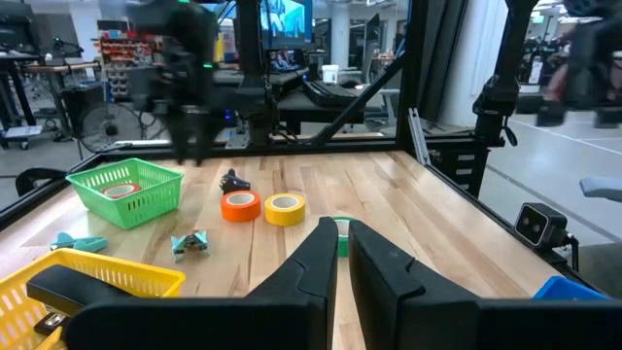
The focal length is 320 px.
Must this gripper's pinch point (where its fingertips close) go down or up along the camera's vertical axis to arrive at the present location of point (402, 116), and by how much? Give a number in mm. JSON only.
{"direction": "up", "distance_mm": 167}

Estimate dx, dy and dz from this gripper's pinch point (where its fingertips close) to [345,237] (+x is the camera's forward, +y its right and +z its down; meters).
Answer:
(0.281, 0.029, 0.054)

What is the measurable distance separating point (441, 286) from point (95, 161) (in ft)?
2.54

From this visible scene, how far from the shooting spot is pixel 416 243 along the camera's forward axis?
430 mm

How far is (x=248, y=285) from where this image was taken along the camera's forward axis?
35.4cm

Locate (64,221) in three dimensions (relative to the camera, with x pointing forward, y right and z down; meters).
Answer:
(0.463, -0.371, 0.064)

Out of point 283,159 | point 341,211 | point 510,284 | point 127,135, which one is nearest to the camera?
point 510,284

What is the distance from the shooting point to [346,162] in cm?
68.9

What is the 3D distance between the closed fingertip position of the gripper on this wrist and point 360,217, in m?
0.39

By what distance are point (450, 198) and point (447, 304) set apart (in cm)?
54.9

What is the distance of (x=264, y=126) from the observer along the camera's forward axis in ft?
2.39

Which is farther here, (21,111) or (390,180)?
(21,111)

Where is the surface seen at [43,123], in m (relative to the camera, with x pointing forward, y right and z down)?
(2.987, -2.596, -0.522)

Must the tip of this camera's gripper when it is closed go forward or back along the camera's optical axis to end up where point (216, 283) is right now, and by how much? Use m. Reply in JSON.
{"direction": "forward", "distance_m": 0.246}

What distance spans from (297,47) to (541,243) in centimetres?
104.5

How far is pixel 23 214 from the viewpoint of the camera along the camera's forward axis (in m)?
0.47

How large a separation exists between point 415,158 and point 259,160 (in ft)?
1.17

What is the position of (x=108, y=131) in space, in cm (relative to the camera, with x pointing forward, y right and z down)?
(256.3, -168.7, -38.3)

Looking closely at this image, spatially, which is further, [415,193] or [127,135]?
[127,135]

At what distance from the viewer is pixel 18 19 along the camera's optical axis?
2.53 m

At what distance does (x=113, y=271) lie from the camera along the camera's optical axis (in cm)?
29.3

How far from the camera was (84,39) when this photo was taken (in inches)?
129.73

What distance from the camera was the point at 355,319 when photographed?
0.31 meters

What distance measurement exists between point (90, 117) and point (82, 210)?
2563mm

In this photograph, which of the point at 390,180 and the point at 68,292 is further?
the point at 390,180

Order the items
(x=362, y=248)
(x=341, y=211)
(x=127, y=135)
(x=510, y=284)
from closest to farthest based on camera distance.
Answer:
(x=362, y=248) → (x=510, y=284) → (x=341, y=211) → (x=127, y=135)

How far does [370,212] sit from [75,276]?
0.38m
